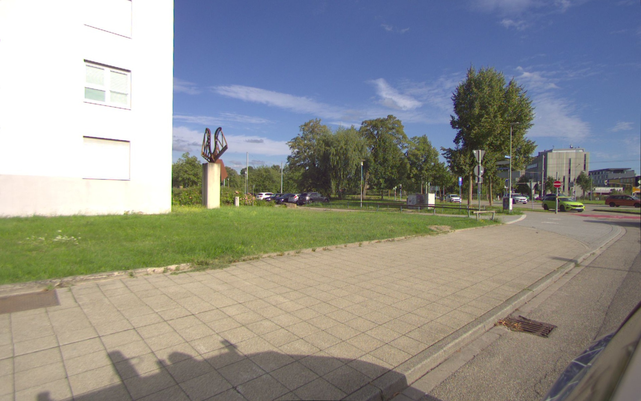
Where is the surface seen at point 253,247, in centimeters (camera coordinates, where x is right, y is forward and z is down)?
(-134, 708, 103)

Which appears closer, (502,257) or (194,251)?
(194,251)

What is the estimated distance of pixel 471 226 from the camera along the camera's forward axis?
45.1 ft

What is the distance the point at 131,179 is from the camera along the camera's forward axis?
1320cm

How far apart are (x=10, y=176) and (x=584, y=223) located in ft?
81.3

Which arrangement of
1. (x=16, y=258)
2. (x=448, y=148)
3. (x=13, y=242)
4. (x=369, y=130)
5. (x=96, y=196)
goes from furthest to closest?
(x=369, y=130), (x=448, y=148), (x=96, y=196), (x=13, y=242), (x=16, y=258)

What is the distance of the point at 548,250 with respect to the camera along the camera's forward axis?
28.6 feet

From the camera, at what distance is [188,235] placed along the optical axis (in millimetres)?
8263

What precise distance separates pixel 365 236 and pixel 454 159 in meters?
24.6

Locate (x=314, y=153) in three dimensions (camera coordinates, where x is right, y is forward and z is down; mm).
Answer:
(-318, 57733, -7262)

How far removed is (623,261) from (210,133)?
17.3 metres

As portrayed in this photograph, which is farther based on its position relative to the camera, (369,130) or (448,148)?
(369,130)

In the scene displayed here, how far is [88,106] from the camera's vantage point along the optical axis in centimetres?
1219

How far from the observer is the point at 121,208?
12963mm

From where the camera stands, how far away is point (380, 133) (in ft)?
155

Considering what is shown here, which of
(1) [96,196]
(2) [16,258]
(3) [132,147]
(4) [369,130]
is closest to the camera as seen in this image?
(2) [16,258]

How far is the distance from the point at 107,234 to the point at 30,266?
285cm

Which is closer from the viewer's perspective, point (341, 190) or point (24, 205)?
point (24, 205)

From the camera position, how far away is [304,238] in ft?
26.9

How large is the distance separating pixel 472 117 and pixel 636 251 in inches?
796

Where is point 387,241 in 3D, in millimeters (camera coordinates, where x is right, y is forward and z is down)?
(1988, 9217, 1199)

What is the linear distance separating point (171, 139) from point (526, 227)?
15.8 meters

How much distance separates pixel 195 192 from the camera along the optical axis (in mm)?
24355
